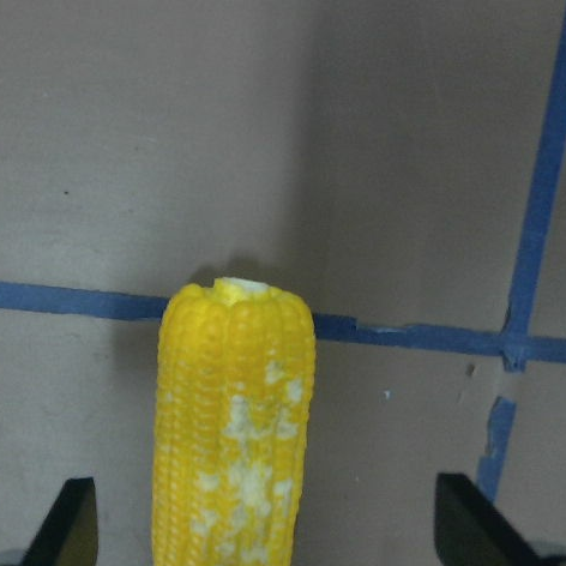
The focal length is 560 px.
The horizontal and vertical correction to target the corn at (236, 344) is 0.007 meters to the left and 0.041 meters up.
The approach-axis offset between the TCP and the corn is 0.006 meters.
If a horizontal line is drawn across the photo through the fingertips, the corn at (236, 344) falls above it.
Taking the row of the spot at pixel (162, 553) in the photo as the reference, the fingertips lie above it.
